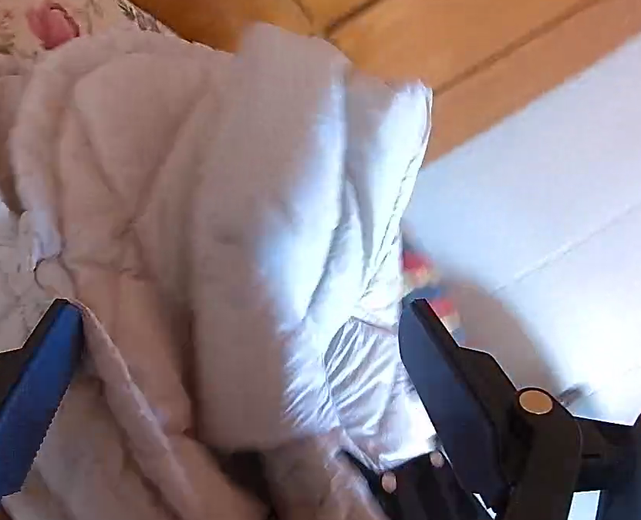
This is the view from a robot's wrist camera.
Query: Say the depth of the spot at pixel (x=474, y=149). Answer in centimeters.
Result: ~127.7 cm
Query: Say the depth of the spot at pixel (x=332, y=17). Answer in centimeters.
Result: ~60.1 cm
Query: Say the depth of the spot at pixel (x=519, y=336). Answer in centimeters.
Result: ~126.1 cm
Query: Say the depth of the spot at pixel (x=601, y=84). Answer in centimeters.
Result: ~109.5 cm
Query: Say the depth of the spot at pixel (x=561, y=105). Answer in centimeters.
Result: ~115.6 cm
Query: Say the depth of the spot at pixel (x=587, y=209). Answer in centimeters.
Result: ~116.5 cm
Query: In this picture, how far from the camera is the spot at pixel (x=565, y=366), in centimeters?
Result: ~121.3 cm
